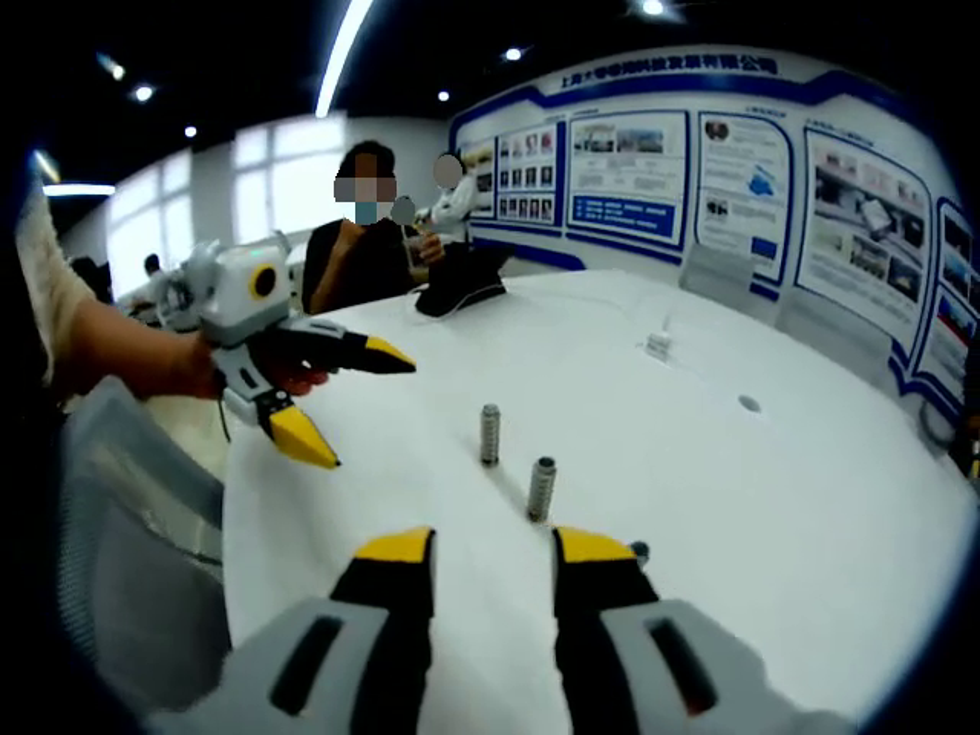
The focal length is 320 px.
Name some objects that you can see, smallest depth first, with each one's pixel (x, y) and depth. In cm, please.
metal spring: [544, 469], 19.5 cm
metal spring: [490, 415], 24.6 cm
black bag: [466, 276], 62.9 cm
gray mesh chair: [721, 277], 146.5 cm
blue white poster board: [627, 172], 194.8 cm
blue white poster board: [527, 169], 282.0 cm

